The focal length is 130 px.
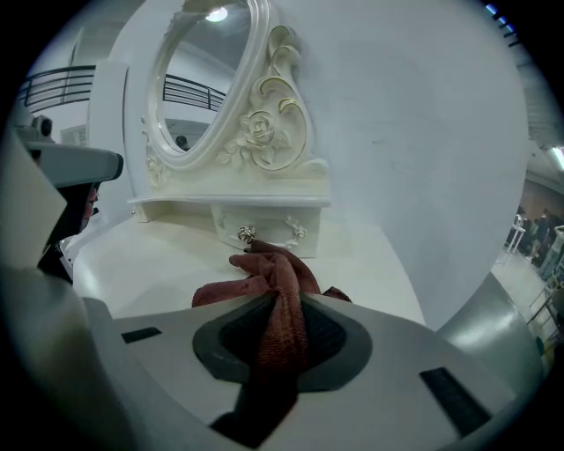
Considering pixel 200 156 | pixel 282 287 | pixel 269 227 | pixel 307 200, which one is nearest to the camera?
pixel 282 287

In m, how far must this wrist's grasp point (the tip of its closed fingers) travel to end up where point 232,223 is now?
0.119

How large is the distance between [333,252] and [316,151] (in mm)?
195

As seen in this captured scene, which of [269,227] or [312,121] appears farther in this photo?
[312,121]

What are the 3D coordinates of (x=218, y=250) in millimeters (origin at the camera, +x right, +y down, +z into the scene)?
(-113, 41, 214)

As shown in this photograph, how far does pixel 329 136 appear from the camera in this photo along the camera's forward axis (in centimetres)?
22.3

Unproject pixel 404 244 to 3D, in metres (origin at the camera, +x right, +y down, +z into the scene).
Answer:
(0.277, 0.041, 0.250)

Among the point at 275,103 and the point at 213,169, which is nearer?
the point at 275,103

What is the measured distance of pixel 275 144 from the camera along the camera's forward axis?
0.735 ft

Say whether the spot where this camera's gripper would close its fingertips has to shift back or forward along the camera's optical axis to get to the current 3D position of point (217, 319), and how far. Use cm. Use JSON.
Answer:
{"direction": "back", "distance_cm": 4.6}

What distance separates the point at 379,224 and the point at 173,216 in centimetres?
60.2

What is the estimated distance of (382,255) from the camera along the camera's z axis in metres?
0.179

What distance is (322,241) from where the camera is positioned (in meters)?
0.222

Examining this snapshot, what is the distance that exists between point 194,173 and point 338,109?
383 mm

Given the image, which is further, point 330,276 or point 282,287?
point 330,276

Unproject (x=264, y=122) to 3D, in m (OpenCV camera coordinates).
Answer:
(-0.036, -0.187, 0.205)

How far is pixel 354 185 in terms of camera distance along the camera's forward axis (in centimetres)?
24.5

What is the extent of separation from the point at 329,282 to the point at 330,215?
0.573 ft

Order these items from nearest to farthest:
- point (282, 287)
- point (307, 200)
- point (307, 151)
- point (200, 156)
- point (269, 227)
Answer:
1. point (282, 287)
2. point (307, 200)
3. point (269, 227)
4. point (307, 151)
5. point (200, 156)

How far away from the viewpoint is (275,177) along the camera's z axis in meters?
0.256

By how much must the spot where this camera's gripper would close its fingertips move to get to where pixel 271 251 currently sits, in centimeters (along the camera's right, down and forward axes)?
(-0.8, -2.4, 5.0)

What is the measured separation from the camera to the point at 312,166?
0.223m

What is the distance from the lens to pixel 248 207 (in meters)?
0.159

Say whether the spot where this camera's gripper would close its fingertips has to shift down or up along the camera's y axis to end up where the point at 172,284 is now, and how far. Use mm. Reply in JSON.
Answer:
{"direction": "down", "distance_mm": 26}

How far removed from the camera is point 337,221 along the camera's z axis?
0.284 m

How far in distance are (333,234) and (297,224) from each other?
0.116 m

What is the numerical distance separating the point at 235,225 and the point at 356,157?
248 millimetres
